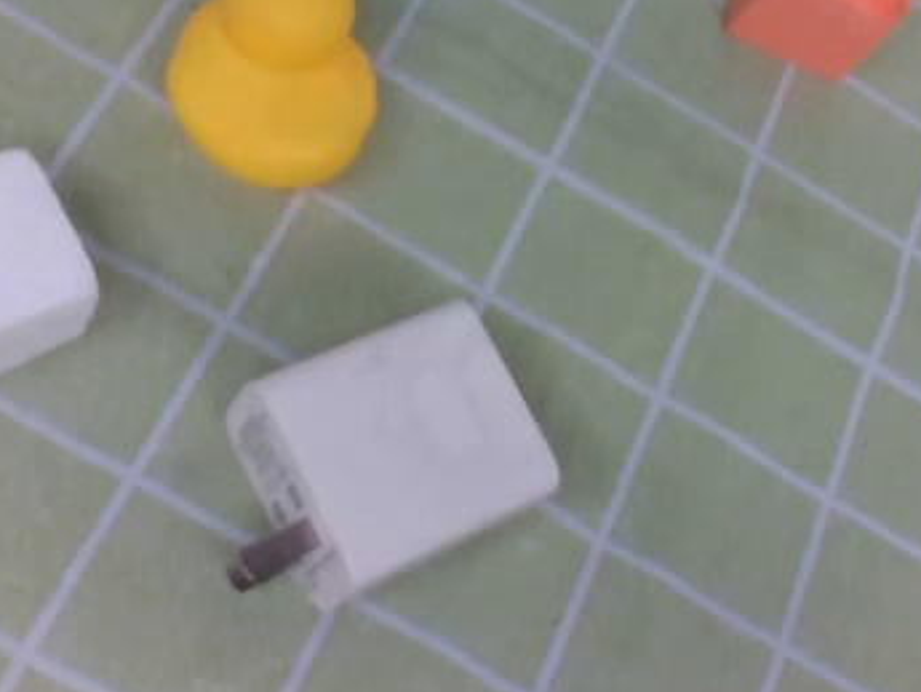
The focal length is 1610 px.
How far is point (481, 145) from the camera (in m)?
0.39
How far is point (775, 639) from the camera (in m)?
0.37
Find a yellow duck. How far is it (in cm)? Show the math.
Location: (273, 84)
Edge pixels: (204, 4), (368, 128)
Size in the image = sqrt((368 - 204)^2 + (128 - 4)^2) = 206 px
True size ≈ 4.5 cm
Distance = focal length * true size / size in the image = 1610 * 4.5 / 206 = 35.2 cm
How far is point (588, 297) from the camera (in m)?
0.39
